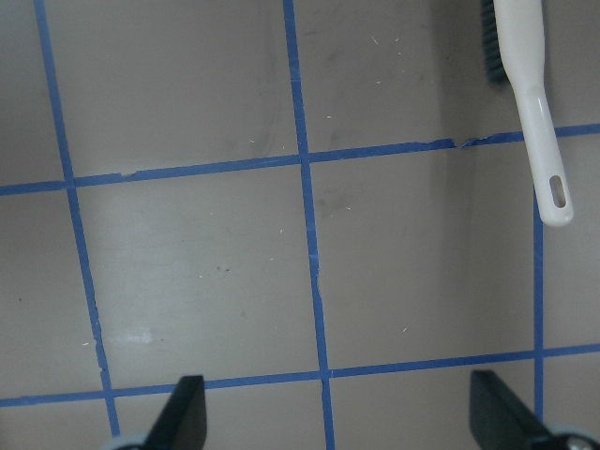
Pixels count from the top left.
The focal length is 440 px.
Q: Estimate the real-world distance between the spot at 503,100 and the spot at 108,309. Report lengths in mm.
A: ~467 mm
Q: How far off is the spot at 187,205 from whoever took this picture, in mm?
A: ~453 mm
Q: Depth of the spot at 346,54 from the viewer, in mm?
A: ~426 mm
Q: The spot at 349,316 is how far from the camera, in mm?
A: ~474 mm
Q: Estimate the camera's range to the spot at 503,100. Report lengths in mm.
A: ~433 mm
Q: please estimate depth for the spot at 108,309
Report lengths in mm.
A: ~473 mm
